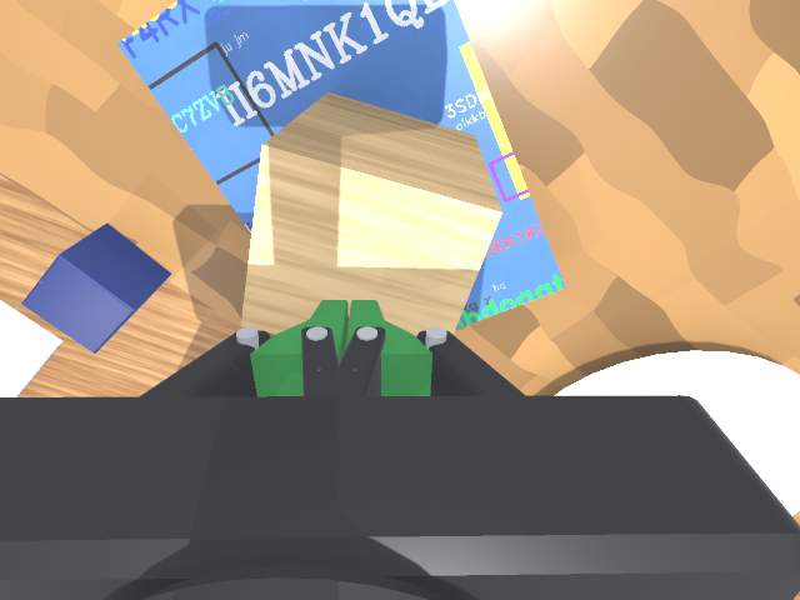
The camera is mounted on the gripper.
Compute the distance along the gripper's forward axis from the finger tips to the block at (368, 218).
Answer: 1.5 cm
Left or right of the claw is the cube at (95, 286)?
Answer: left
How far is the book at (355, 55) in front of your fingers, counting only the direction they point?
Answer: 10.5 cm
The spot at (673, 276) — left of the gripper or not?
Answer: no
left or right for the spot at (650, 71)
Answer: right
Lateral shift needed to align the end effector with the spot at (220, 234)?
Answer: left by 8.0 cm
